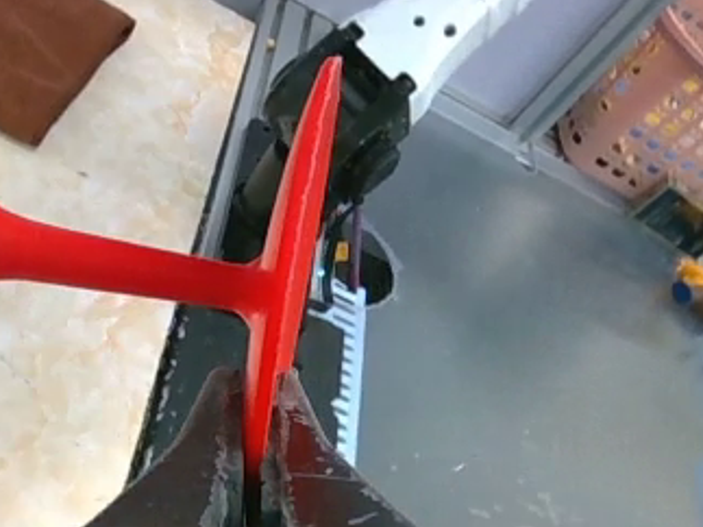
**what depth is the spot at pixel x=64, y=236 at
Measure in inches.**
5.1 in from the camera.

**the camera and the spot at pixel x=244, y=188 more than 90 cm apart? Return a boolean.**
false

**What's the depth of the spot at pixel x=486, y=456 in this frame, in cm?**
I'd say 58.6 cm.

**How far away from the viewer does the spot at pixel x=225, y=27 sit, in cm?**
It's about 74.7 cm away.

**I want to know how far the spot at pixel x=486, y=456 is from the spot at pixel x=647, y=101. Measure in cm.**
~43.7 cm

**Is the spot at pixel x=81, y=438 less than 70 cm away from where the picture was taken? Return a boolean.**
true

